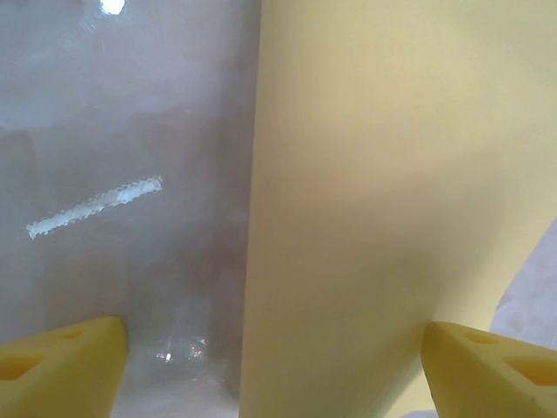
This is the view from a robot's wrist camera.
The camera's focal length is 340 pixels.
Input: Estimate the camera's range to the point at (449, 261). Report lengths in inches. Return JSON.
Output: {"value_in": 4.2}
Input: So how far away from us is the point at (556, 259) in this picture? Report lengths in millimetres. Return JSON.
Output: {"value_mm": 118}
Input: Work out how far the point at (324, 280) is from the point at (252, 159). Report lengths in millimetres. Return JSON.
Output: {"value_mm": 41}
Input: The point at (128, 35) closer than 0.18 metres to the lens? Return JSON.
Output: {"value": true}
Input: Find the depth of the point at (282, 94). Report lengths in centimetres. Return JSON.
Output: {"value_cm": 8.9}
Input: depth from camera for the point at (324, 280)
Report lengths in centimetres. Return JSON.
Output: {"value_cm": 10.1}
